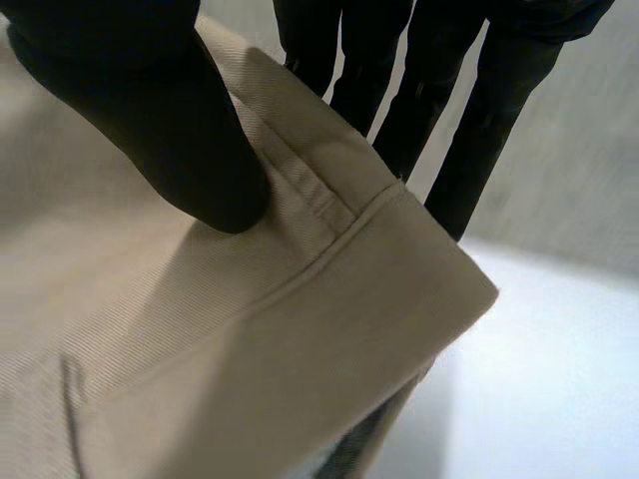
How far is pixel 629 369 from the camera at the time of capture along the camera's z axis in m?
0.328

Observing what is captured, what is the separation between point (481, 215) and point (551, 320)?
19.3 cm

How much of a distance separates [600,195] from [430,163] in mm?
210

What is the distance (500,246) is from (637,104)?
0.223m

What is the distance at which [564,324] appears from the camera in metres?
0.387

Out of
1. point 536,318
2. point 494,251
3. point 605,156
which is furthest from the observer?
point 494,251

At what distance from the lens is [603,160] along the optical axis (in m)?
0.471

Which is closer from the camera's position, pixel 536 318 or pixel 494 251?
pixel 536 318

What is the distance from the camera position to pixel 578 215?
49.9cm

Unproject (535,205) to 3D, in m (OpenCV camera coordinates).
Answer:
(0.290, -0.041, 0.516)

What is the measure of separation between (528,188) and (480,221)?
7.4cm

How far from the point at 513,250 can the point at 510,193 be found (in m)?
0.082

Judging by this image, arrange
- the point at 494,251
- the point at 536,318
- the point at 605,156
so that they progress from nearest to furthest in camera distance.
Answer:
the point at 536,318 < the point at 605,156 < the point at 494,251

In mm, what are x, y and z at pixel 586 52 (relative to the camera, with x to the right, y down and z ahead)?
(310, -211, 446)

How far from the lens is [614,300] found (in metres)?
0.455

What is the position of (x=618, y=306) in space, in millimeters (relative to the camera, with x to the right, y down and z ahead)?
(343, 80, 441)

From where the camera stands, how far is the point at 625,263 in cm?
49.6

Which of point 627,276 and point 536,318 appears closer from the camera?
point 536,318

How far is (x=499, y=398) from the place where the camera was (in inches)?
12.40

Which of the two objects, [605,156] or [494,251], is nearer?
[605,156]

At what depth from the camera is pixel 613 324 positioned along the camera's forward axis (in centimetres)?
40.0

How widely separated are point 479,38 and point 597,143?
0.191 m

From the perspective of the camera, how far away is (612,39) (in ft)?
1.424
